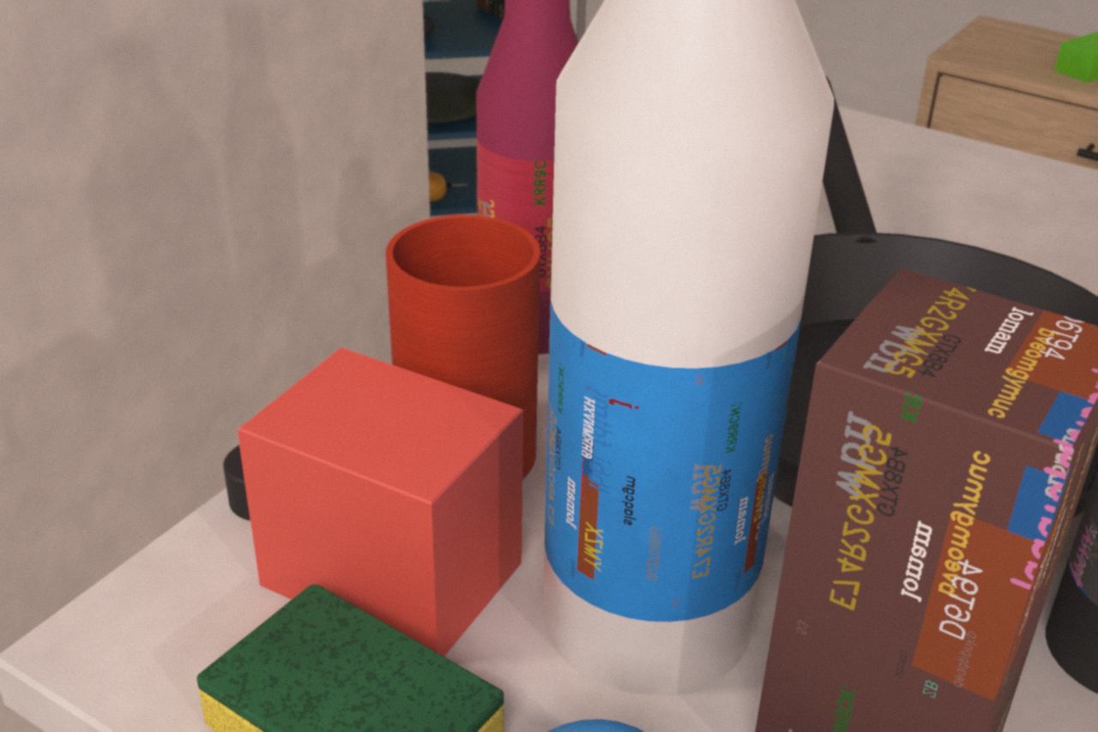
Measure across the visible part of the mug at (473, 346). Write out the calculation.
Physical size: about 6.5 cm
Opposite edges: (391, 345), (538, 348)
Apparent size = sqrt((538 - 391)^2 + (348 - 345)^2) = 147 px
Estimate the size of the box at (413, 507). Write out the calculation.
Physical size: about 12.6 cm
Opposite edges: (240, 448), (521, 545)
Apparent size = sqrt((521 - 240)^2 + (545 - 448)^2) = 297 px
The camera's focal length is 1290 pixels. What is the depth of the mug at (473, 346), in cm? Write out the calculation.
Depth = focal length * physical size / apparent size = 1290 * 6.5 / 147 = 57.0 cm
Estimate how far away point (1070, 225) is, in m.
0.84
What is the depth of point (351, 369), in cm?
53.7
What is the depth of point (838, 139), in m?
0.80
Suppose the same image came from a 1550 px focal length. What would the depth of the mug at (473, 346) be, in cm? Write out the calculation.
Depth = focal length * physical size / apparent size = 1550 * 6.5 / 147 = 68.5 cm
